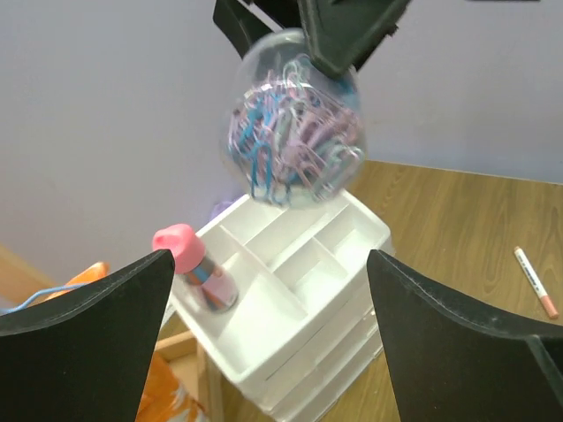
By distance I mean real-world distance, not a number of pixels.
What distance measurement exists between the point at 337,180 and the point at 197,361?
50.5 cm

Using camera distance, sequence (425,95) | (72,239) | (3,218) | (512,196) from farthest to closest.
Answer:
(425,95) → (512,196) → (72,239) → (3,218)

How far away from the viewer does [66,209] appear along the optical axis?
0.538 metres

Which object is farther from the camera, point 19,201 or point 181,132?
point 181,132

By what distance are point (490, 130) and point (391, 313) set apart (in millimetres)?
709

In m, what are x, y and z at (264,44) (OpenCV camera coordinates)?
(-0.007, -0.070, 0.146)

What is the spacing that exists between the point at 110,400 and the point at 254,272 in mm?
343

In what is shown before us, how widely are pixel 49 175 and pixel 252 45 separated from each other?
1.453ft

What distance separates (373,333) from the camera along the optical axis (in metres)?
0.475

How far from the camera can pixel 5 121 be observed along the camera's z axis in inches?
18.03

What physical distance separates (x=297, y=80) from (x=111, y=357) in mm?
110

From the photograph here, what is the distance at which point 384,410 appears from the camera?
470 mm

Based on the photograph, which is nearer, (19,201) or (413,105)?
(19,201)

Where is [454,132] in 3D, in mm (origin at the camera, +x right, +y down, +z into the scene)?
(366, -166, 726)

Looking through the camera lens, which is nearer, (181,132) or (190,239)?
(190,239)

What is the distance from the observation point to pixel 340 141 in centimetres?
13.0

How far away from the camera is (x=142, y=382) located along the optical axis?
119 mm

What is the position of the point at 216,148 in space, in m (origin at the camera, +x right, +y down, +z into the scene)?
(-0.144, -0.138, 0.764)

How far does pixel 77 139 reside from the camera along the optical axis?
1.741 ft

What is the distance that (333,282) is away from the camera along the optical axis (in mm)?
397

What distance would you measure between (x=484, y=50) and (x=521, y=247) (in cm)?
34.1

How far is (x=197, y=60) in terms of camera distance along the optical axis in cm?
68.1

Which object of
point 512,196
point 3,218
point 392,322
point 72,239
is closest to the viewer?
point 392,322
